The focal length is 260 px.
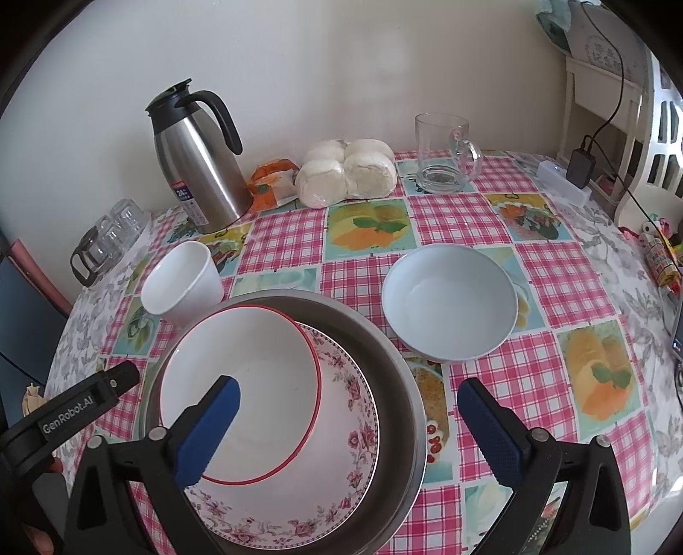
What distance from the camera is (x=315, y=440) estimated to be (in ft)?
0.58

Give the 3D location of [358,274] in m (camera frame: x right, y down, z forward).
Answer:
(0.015, -0.030, 0.301)

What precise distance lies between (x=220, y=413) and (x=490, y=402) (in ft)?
0.33

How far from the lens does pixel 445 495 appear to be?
0.15m

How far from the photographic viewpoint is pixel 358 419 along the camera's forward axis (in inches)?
6.74

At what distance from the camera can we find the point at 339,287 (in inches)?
11.60

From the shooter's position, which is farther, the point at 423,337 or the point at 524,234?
the point at 524,234

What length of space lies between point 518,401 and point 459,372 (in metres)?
0.06

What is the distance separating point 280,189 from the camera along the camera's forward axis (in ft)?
1.28

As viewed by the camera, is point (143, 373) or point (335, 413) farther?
point (143, 373)

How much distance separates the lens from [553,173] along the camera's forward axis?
330 millimetres

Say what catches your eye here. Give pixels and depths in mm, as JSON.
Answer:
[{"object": "red-rimmed white bowl", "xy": [256, 367], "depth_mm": 205}, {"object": "round white bowl", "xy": [448, 299], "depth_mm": 229}, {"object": "steel basin", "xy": [397, 367], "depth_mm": 172}, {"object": "floral-rimmed plate", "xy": [342, 470], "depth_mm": 155}]

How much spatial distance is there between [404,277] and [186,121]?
1.300 ft

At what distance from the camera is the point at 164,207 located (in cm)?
57.1

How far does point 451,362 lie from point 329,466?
0.12 meters

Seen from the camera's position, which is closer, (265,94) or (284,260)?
(284,260)

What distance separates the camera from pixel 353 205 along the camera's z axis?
377 millimetres

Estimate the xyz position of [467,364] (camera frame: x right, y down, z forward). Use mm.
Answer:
(110, 58, 217)
